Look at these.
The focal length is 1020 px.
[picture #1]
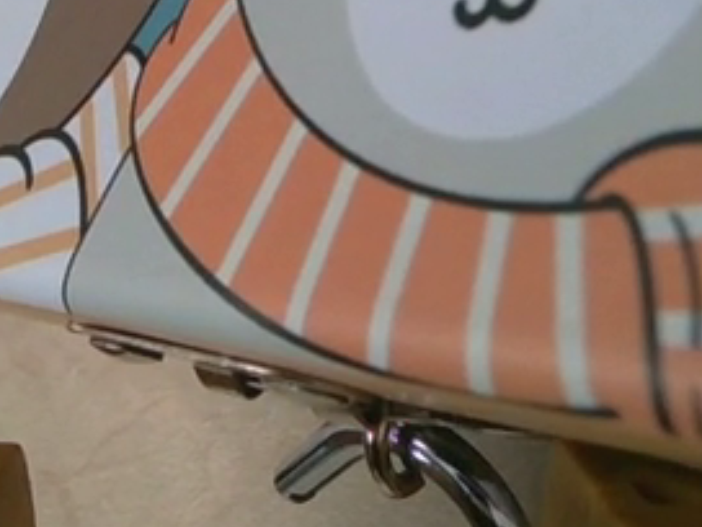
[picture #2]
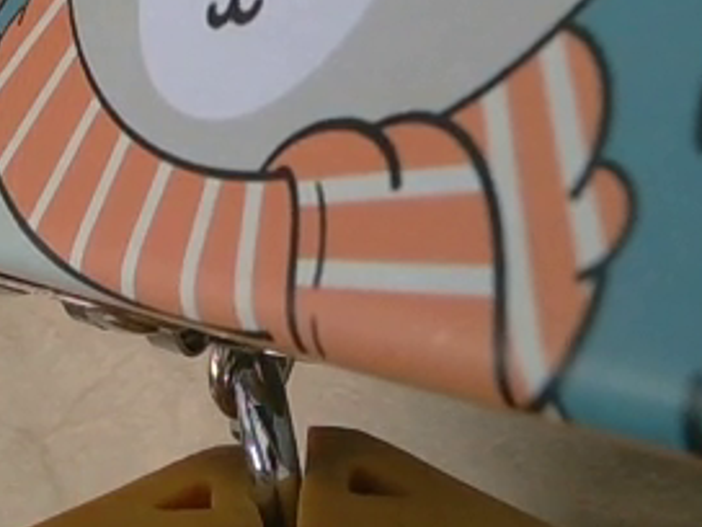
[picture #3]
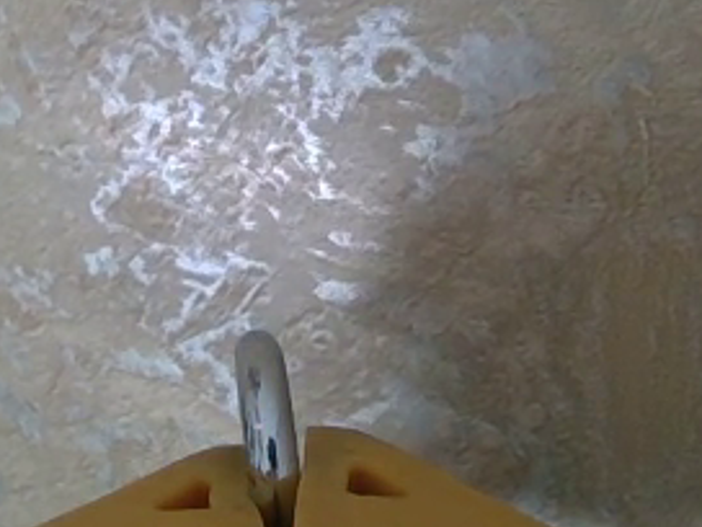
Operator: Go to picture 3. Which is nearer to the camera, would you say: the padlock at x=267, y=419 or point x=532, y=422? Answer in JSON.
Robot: {"answer": "padlock at x=267, y=419"}
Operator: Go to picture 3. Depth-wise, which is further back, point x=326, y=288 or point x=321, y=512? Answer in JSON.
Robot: {"answer": "point x=326, y=288"}
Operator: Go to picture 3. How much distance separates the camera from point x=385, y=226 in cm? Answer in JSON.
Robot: {"answer_cm": 11.1}
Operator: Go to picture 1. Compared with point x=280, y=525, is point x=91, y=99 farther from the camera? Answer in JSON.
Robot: {"answer": false}
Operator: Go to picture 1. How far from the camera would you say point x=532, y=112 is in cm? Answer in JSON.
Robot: {"answer_cm": 4.0}
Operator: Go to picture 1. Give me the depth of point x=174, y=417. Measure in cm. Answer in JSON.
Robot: {"answer_cm": 15.5}
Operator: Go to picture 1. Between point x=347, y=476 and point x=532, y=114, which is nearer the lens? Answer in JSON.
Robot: {"answer": "point x=532, y=114"}
